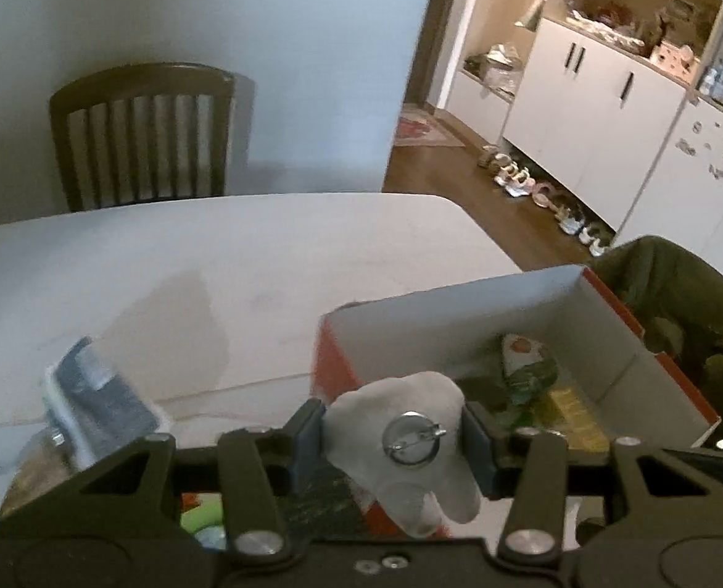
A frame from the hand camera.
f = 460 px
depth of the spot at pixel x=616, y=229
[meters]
Somewhere near 1.955 m.
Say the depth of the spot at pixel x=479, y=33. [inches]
105.0 in.
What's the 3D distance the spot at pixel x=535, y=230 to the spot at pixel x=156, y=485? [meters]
It comes to 2.338 m.
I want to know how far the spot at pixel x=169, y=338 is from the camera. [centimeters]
It's 40.7 cm away.
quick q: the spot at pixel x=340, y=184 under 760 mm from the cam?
no
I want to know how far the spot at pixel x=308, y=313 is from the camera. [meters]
Depth: 0.461 m.
